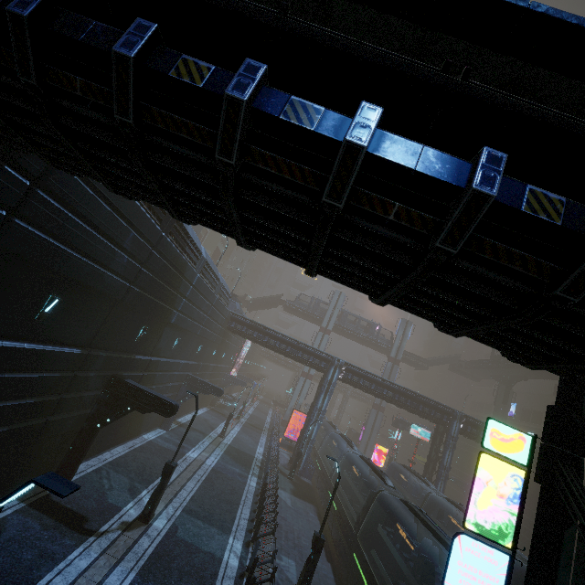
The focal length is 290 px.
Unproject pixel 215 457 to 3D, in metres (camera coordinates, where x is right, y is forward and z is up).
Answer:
(-6.35, 24.06, -13.57)

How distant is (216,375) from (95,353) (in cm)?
2692

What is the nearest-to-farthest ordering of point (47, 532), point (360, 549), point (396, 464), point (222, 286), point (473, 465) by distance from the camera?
point (47, 532) → point (360, 549) → point (222, 286) → point (396, 464) → point (473, 465)

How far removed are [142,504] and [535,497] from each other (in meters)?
41.4

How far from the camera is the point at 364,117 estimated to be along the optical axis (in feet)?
9.87

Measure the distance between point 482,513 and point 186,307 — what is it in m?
18.5

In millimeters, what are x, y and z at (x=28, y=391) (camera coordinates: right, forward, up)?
(-8959, 9938, -3369)

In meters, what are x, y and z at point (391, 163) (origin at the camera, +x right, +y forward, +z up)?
(1.04, 3.07, 1.36)

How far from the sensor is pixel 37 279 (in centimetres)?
880

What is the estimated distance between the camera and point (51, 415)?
11.6m

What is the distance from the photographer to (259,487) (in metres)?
22.1

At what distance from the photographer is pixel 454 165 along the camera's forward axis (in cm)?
305

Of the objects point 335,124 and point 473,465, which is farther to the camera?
point 473,465

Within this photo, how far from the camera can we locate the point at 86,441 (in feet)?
45.1

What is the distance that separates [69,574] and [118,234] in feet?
37.0

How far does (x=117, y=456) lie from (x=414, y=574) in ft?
54.0

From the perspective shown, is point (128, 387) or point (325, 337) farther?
point (325, 337)

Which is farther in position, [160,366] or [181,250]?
[160,366]

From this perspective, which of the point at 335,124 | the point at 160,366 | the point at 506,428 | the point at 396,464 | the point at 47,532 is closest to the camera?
the point at 335,124

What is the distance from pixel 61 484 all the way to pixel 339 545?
19.1 meters

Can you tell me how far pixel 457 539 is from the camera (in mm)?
4535

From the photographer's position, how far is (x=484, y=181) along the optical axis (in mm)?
2859

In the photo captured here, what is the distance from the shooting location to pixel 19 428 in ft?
33.5
